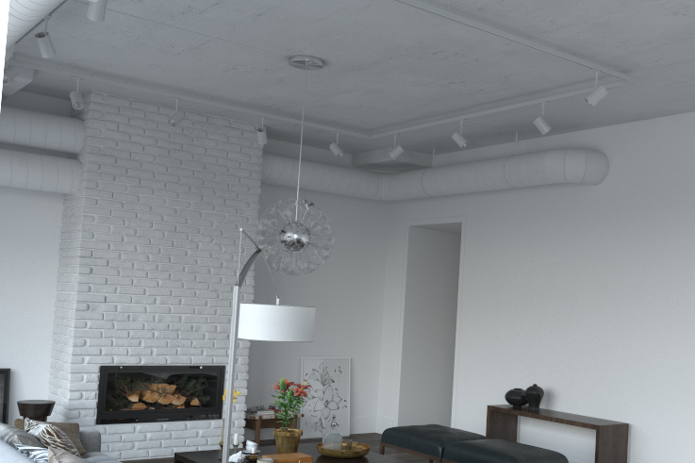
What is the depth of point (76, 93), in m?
6.475
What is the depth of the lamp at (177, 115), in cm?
703.9
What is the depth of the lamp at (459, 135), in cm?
725.7
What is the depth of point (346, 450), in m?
6.002
